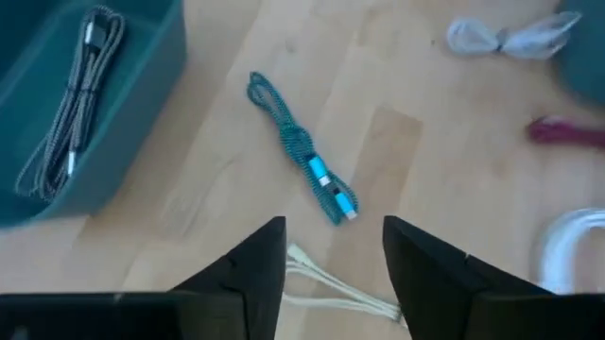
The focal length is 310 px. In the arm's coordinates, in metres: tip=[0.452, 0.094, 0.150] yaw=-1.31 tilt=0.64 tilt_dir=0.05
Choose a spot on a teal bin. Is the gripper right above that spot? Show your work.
Teal bin: pixel (39, 22)
Going straight down, the gripper lands at: (291, 245)
Offset right in the image ~ -0.214 m
Offset up in the image ~ 0.179 m
Image right, in the arm's axes = (cos(yaw), sin(yaw)) = (cos(-1.31), sin(-1.31)) = (0.258, -0.966)
Image up, in the arm's axes = (-sin(yaw), cos(yaw)) = (0.966, 0.258)
Move = offset right * image right + offset up * image up = -0.214 * (0.258, -0.966) + 0.179 * (0.966, 0.258) = (0.118, 0.253) m
Target = tip + move = (0.452, 0.094) + (0.118, 0.253) = (0.570, 0.347) m
Distance to move = sqrt(0.118**2 + 0.253**2) = 0.279 m
Lined up (within 0.02 m)? 0.279 >= 0.02, so no
